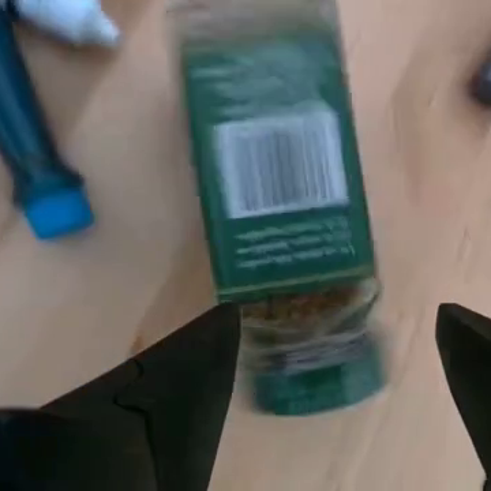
**Question:** How far apart are the jaw tips and the green-labelled jar located at column 287, row 205? Reply in plain English.
**Answer:** 3.3 centimetres away.

